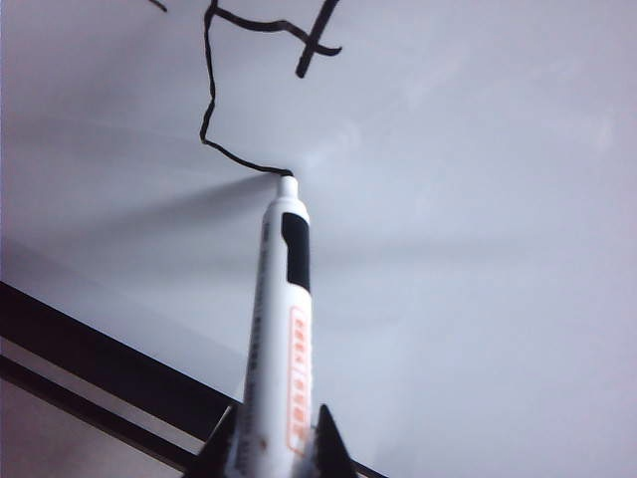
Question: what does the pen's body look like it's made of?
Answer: The pen's body looks like plastic.

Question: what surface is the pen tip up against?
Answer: a whiteboard

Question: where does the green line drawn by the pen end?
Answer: The line is black, not green, and it ends at the pen's tip.

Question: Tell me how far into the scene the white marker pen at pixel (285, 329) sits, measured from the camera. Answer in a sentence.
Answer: The white marker pen at pixel (285, 329) appears at a camera distance of 10.6cm.

